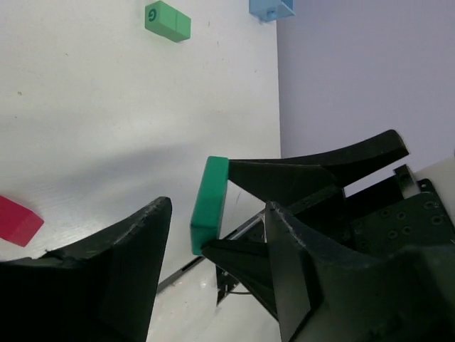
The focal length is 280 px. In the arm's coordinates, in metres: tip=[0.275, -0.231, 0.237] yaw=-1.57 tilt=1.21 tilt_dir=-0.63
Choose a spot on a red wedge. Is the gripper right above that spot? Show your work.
Red wedge: at (18, 221)
Going straight down, the gripper lands at: (201, 203)
Gap right in the picture ≈ -0.019 m
Gap up in the picture ≈ -0.029 m
Picture right, in the arm's axes = (cos(yaw), sin(yaw)) = (cos(-1.57), sin(-1.57)) = (0.001, -1.000)
Picture up, in the arm's axes = (-sin(yaw), cos(yaw)) = (1.000, 0.001)
Move = gap right · picture right + gap up · picture up = -0.019 · (0.001, -1.000) + (-0.029) · (1.000, 0.001) = (-0.029, 0.019) m
Target = tip + move = (0.275, -0.231) + (-0.029, 0.019) = (0.246, -0.212) m
Length of the move = √((-0.029)² + 0.019²) = 0.035 m
Lined up (within 0.02 m)? 0.035 ≥ 0.02, so no
